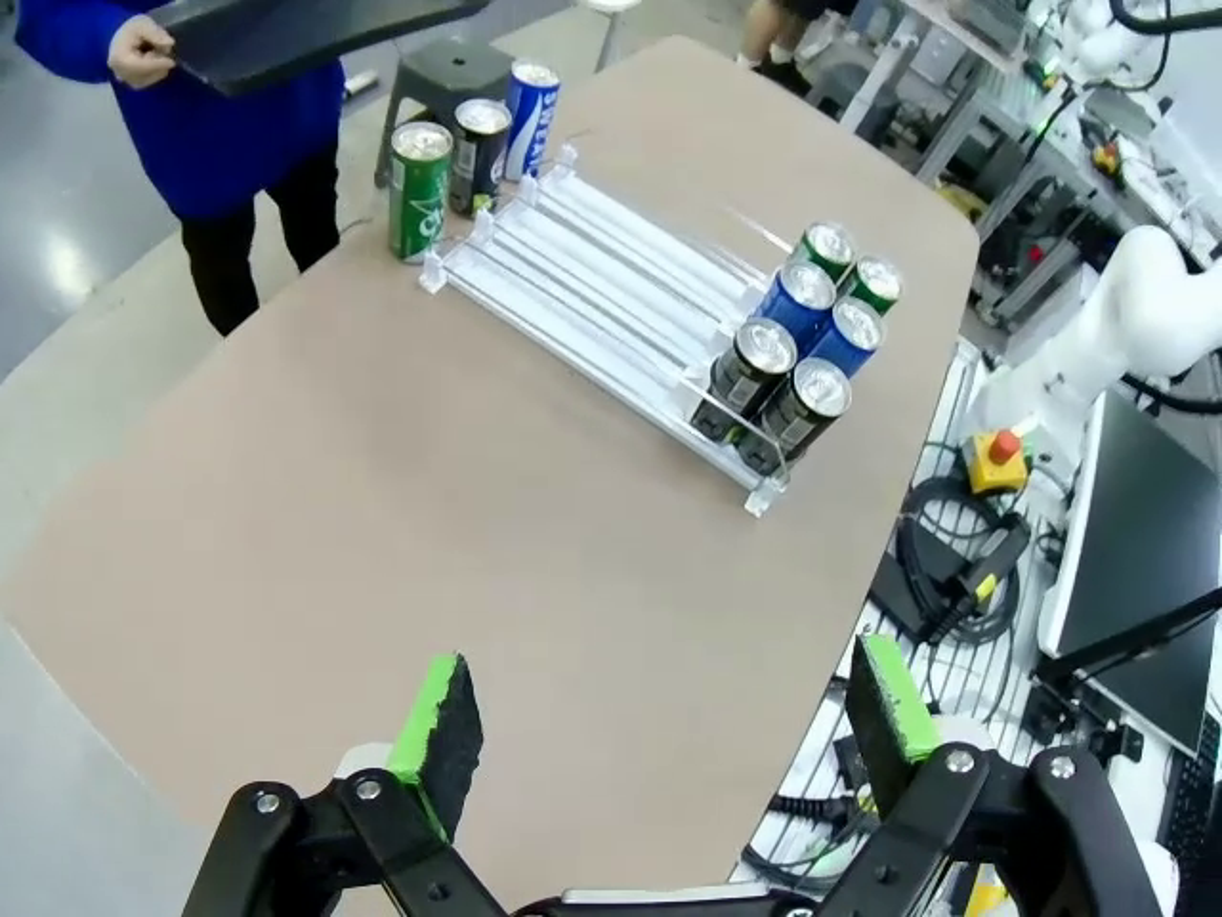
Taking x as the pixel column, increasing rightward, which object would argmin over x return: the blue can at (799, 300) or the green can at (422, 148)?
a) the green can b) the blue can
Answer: a
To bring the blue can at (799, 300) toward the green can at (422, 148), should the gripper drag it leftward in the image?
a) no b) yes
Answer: b
